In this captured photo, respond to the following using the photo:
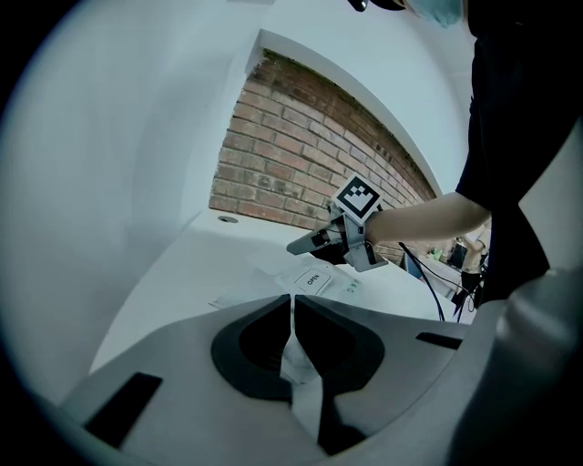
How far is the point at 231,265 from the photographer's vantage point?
225 millimetres

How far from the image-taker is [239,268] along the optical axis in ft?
0.740

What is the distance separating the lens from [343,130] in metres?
0.553

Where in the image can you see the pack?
[301,364]

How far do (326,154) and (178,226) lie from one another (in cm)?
63.1

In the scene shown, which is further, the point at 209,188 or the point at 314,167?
the point at 314,167

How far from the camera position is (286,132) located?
479 millimetres

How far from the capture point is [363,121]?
565 mm

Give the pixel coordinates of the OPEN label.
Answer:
(313, 279)

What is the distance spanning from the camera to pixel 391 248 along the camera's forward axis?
1037 mm

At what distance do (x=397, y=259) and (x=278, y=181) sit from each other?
53.22 inches

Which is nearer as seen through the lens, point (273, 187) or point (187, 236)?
point (187, 236)

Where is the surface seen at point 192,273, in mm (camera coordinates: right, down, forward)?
(-146, 59, 171)

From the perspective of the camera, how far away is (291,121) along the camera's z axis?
468 millimetres

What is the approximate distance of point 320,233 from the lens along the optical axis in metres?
0.233

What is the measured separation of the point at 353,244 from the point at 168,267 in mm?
288

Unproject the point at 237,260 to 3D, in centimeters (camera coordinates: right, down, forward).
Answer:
(-10.3, 5.1, 24.3)

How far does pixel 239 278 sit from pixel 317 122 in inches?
26.08

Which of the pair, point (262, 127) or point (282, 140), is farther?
point (282, 140)
